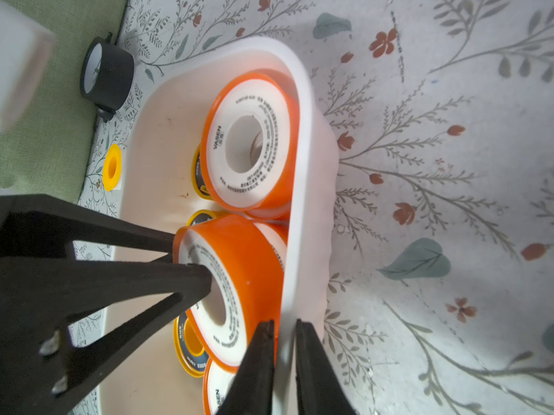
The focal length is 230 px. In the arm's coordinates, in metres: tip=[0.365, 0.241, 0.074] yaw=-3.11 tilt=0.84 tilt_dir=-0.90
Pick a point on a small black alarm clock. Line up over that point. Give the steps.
Small black alarm clock: at (107, 73)
Spot straight below the gripper: (285, 336)
Offset right in the picture ≈ -0.314 m
Offset up in the picture ≈ 0.259 m
Picture right, in the arm's axes = (cos(yaw), sin(yaw)) = (cos(-3.11), sin(-3.11)) = (-1.000, -0.032)
Picture up, in the arm's axes = (-sin(yaw), cos(yaw)) = (0.032, -1.000)
Move = offset right × picture right + offset up × picture up = -0.314 × (-1.000, -0.032) + 0.259 × (0.032, -1.000) = (0.322, -0.249) m
Goal = tip + move = (0.365, 0.241) + (0.322, -0.249) = (0.687, -0.008) m
Length of the move = √(0.322² + (-0.249)²) = 0.407 m
Lined up already (within 0.02 m)? 0.407 ≥ 0.02, so no
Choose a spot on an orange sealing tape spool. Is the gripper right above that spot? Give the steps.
Orange sealing tape spool: at (253, 111)
Spot straight below the gripper: (285, 336)
Offset right in the picture ≈ -0.024 m
Offset up in the picture ≈ 0.103 m
Picture right, in the arm's axes = (cos(yaw), sin(yaw)) = (cos(-3.11), sin(-3.11)) = (-1.000, -0.032)
Picture up, in the arm's axes = (-sin(yaw), cos(yaw)) = (0.032, -1.000)
Move = offset right × picture right + offset up × picture up = -0.024 × (-1.000, -0.032) + 0.103 × (0.032, -1.000) = (0.027, -0.102) m
Goal = tip + move = (0.365, 0.241) + (0.027, -0.102) = (0.392, 0.139) m
Length of the move = √(0.027² + (-0.102)²) = 0.106 m
Lined up (within 0.02 m)? 0.106 ≥ 0.02, so no
